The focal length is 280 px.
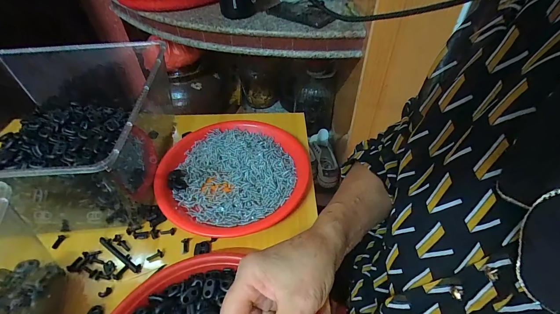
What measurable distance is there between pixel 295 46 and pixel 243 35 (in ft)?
0.43

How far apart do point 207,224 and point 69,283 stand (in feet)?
0.57

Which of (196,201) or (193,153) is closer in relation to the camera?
(196,201)

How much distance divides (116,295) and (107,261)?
4.9 centimetres

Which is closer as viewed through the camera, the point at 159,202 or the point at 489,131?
the point at 489,131

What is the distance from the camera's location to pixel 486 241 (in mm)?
186

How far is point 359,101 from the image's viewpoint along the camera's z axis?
0.76 metres

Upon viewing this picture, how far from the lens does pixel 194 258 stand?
12.96 inches

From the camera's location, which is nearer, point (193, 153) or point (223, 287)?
point (223, 287)

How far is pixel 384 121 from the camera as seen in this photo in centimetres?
81.0

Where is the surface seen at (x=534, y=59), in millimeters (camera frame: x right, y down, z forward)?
(166, -64, 182)

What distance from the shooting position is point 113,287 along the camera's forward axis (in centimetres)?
33.4

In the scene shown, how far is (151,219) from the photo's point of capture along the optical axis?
1.288 feet

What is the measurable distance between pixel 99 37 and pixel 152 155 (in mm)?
884

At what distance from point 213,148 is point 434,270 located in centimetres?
35.9

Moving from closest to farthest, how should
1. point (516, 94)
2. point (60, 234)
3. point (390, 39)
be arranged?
point (516, 94)
point (60, 234)
point (390, 39)

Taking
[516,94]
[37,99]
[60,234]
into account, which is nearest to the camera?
[516,94]

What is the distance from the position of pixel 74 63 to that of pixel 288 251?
0.60 meters

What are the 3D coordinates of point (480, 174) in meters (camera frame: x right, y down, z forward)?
(0.138, 0.012, 0.192)

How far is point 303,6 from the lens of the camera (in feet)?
2.64

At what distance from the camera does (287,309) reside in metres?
0.20

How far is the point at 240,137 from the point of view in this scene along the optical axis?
0.48 m

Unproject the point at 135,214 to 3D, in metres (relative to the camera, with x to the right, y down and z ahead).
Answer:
(-0.199, 0.079, 0.386)
